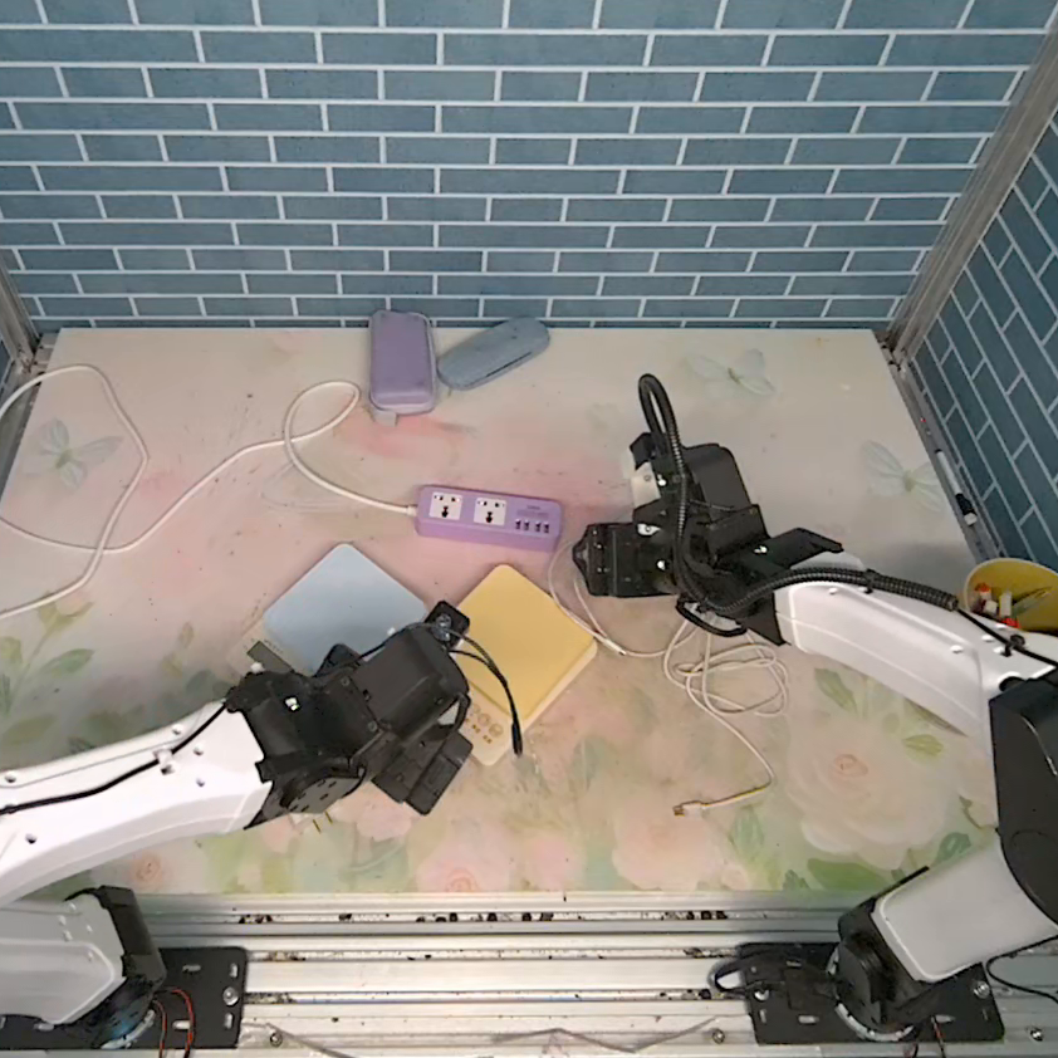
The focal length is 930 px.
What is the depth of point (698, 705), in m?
0.91
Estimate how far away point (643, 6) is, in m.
0.92
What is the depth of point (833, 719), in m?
0.91
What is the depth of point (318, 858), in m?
0.82
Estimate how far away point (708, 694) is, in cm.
90.7
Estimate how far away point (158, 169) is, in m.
1.07
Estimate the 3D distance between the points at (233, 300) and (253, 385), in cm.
12.5
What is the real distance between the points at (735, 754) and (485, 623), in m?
0.27
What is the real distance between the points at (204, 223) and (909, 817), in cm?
97.7
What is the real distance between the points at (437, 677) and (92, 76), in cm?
74.2
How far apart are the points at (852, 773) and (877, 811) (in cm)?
3.7
